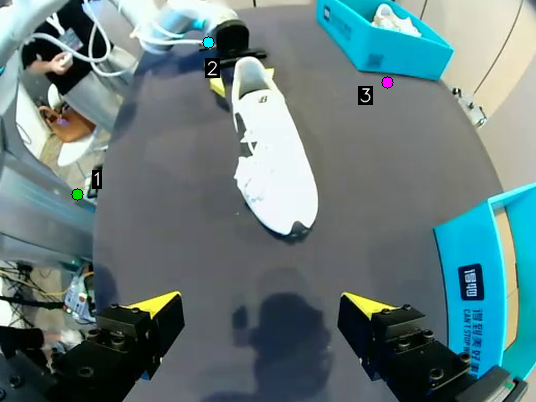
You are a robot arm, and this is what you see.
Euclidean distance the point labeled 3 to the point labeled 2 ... 44 centimetres
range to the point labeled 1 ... 58 centimetres
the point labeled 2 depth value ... 40 centimetres
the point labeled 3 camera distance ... 44 centimetres
